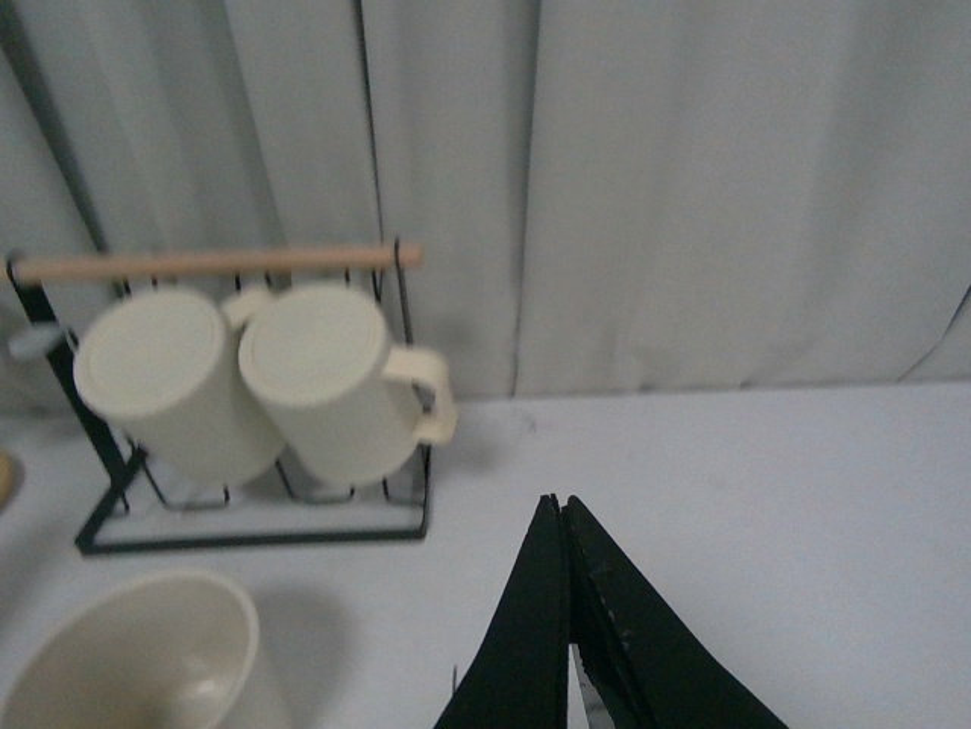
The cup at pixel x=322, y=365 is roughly 2.9 inches across.
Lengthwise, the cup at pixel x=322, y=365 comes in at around 4.5 inches.
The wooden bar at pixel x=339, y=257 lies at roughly 13.8 inches from the camera.
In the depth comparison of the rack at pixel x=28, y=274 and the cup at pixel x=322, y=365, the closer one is the cup.
